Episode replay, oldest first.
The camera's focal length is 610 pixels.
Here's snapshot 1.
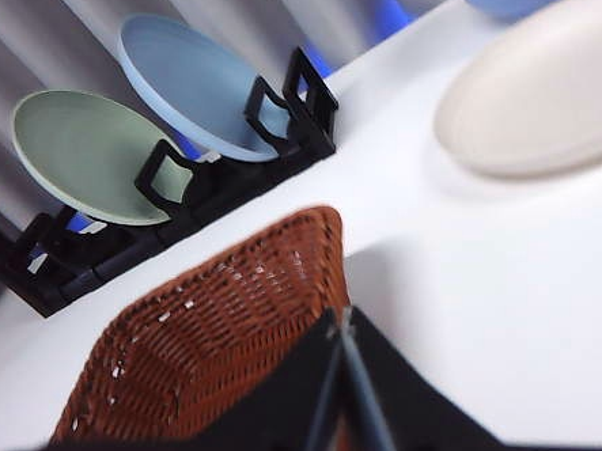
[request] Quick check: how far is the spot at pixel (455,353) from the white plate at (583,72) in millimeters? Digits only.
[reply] 235
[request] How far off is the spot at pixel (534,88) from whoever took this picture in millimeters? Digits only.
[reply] 442
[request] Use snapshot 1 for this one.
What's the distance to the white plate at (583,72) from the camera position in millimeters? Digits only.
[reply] 417
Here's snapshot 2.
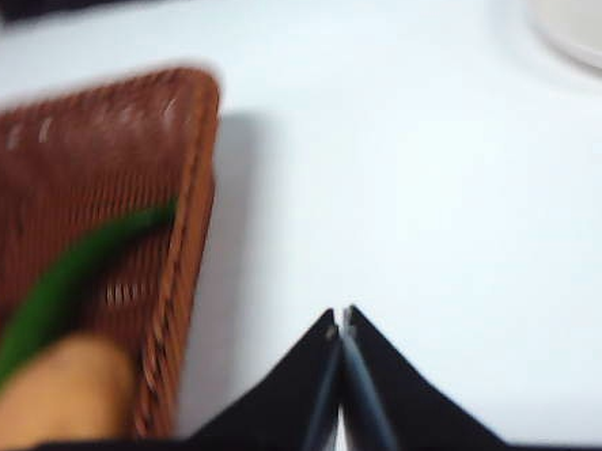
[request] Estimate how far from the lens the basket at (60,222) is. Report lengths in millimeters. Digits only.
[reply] 420
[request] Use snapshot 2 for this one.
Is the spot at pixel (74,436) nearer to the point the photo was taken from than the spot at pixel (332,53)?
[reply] yes
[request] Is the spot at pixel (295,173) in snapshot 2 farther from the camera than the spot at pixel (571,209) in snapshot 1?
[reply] yes
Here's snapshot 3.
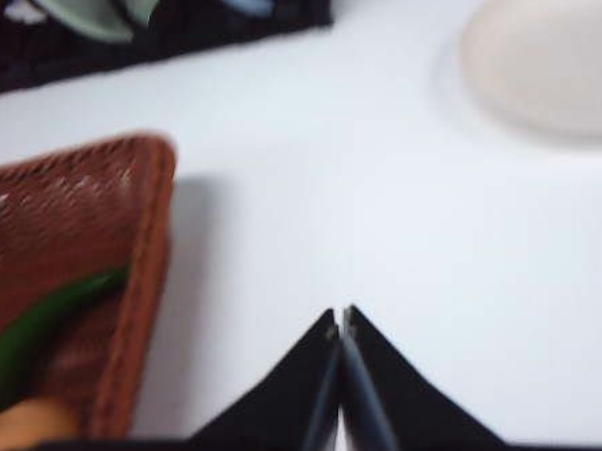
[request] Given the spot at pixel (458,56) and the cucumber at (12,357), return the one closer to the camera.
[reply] cucumber at (12,357)
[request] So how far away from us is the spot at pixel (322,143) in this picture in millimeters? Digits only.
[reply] 458
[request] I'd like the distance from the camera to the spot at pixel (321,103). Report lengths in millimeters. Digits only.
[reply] 494
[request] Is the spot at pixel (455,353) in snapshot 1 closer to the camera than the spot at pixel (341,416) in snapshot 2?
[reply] no
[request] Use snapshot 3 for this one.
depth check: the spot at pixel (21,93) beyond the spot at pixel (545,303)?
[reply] yes
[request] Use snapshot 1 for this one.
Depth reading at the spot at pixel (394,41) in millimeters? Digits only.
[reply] 739
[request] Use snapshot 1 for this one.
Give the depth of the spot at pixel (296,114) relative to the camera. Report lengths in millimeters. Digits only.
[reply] 578
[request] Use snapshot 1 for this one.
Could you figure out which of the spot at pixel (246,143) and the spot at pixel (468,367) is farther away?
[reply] spot at pixel (246,143)
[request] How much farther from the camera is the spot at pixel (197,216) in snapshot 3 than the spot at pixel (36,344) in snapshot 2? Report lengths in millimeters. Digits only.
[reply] 129
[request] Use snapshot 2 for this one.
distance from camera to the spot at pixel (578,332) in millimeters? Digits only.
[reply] 275
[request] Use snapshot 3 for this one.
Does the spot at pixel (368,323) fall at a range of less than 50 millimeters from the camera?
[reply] no
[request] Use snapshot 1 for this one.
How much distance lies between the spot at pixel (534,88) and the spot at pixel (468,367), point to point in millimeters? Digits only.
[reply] 240
